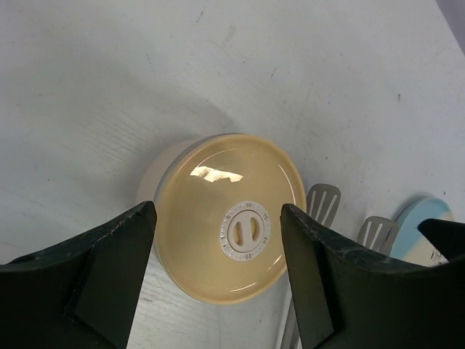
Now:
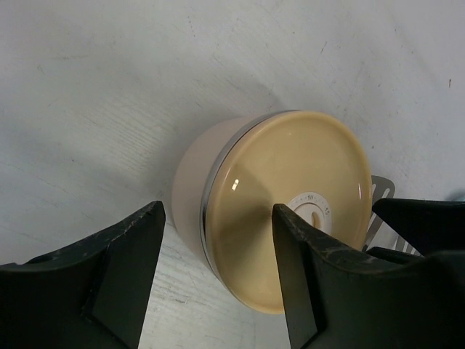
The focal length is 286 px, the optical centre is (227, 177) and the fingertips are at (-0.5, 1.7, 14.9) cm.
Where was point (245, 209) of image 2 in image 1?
[188, 215]
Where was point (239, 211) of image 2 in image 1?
[183, 218]
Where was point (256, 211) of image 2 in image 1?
[199, 218]
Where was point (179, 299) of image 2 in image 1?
[146, 298]
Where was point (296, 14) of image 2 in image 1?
[245, 46]
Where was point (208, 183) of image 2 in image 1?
[157, 195]
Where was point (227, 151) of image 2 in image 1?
[172, 168]
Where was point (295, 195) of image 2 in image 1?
[234, 203]
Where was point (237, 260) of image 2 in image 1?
[185, 261]
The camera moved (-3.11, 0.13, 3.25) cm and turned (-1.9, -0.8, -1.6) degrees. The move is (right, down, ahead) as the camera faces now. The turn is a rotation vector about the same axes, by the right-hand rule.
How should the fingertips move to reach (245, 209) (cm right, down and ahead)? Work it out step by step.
Match in image 1: (188, 215)
Lens distortion: small
Without the rotation = (188, 215) rotated by (1.9, 0.8, 1.6) degrees = (191, 204)
Parallax in x = 191 - 245 = -54 px
Pixels from centre = 191 - 227 = -36 px
Depth = (focal length * move right - pixels from centre * move ahead) / parallax = (286 * (-3.11) - (-36) * 3.25) / (-54) = (-889.46 - (-117)) / (-54) = -772.46 / (-54) = 14.3 cm
Right of the camera = (x - centre x) * depth / focal length = (245 - 227) * 14.3 / 286 = 0.9 cm
Down from the camera = (y - centre y) * depth / focal length = (209 - 177) * 14.3 / 286 = 1.6 cm
Offset = (right, down, depth) - fingertips = (0.9, 1.6, 14.3) - (-0.5, 1.7, 14.9) = (1.4, -0.1, -0.6) cm
Between the fingers? yes
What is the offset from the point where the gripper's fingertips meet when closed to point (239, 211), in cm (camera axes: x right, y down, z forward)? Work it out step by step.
Match in image 1: (183, 218)
Lens distortion: small
Without the rotation = (183, 218) rotated by (1.9, 0.8, 1.6) degrees = (186, 207)
Parallax in x = 186 - 239 = -53 px
Pixels from centre = 186 - 227 = -41 px
Depth = (focal length * move right - pixels from centre * move ahead) / parallax = (286 * (-3.11) - (-41) * 3.25) / (-53) = (-889.46 - (-133.25)) / (-53) = -756.21 / (-53) = 14.3 cm
Right of the camera = (x - centre x) * depth / focal length = (239 - 227) * 14.3 / 286 = 0.6 cm
Down from the camera = (y - centre y) * depth / focal length = (211 - 177) * 14.3 / 286 = 1.7 cm
Offset = (right, down, depth) - fingertips = (0.6, 1.7, 14.3) - (-0.5, 1.7, 14.9) = (1.1, 0.0, -0.6) cm
Between the fingers? yes
